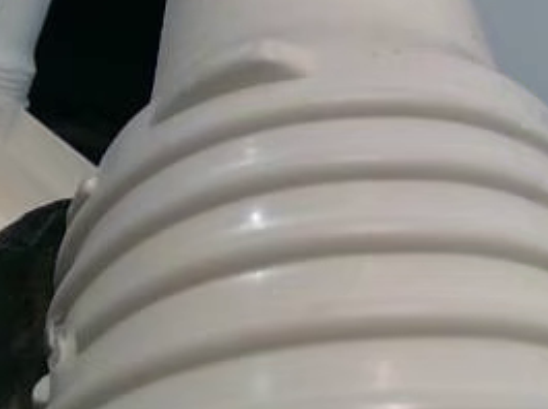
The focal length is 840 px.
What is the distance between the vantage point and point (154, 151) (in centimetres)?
6.1

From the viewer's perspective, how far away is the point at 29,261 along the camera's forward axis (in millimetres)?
72

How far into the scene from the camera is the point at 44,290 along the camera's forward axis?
7.0 centimetres

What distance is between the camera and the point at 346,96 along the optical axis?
0.058 m

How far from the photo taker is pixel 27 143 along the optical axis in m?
0.541

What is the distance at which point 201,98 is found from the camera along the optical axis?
0.063m

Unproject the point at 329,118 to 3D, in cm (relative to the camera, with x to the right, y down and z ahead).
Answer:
(0.4, -0.6, 5.9)

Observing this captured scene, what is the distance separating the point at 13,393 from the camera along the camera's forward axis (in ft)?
0.208

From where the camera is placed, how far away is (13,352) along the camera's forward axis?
65mm

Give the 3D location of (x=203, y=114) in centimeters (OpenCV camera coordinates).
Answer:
(-0.5, -0.7, 6.0)

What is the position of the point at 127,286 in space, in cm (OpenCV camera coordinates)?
(-1.0, 0.6, 5.9)

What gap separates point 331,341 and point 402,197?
0.036 feet

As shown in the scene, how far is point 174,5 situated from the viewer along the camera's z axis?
0.241 feet
